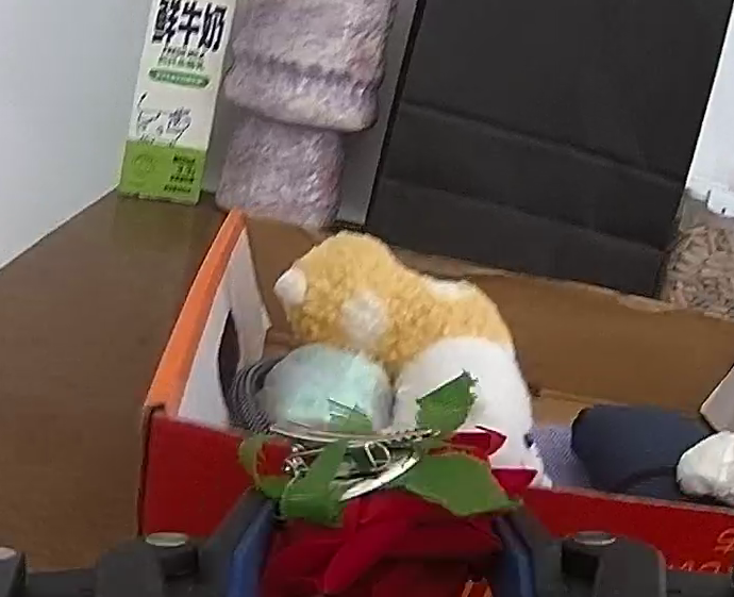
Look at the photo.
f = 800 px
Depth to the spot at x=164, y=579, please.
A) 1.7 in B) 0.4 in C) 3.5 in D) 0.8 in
C
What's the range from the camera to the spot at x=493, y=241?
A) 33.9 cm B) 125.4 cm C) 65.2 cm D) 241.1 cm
C
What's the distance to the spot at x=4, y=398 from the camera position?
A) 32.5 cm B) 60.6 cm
A
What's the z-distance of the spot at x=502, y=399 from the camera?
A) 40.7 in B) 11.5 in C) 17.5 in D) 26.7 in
B
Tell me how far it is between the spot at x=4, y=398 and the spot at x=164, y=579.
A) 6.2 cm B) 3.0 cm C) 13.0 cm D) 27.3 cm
D
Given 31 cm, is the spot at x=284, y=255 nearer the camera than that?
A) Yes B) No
B
